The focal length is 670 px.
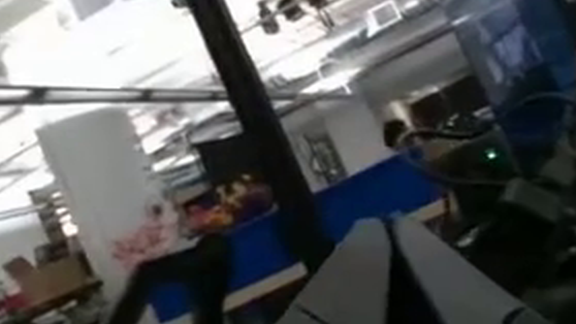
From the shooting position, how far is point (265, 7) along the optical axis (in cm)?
369.7

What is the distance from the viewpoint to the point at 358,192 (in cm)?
178.7

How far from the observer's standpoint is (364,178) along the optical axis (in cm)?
179.3

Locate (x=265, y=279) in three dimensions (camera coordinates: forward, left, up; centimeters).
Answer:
(179.8, 5.8, -31.3)

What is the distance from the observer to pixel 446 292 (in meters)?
0.077

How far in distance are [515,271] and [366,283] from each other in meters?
0.460

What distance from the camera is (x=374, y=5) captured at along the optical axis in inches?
150.82

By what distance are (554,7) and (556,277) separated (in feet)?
1.458

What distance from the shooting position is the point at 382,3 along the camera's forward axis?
12.564 feet

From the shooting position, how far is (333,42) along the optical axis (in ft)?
12.579

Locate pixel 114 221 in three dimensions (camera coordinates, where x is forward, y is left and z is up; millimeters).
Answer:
(2372, 603, -207)

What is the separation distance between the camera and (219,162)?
2.316m

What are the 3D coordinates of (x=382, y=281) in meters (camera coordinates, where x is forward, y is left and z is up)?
(0.080, -0.011, -0.014)

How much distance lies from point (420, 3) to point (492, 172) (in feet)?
11.218

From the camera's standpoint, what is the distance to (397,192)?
1761 millimetres
